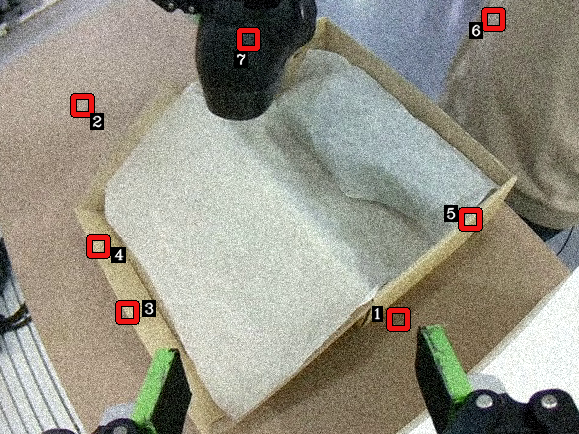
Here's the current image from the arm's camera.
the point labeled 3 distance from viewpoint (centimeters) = 45
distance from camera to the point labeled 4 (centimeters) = 50
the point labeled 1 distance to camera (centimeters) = 47
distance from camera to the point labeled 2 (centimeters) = 66
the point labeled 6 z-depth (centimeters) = 51
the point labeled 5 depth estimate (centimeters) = 39
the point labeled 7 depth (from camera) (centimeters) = 31
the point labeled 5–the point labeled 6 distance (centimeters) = 31
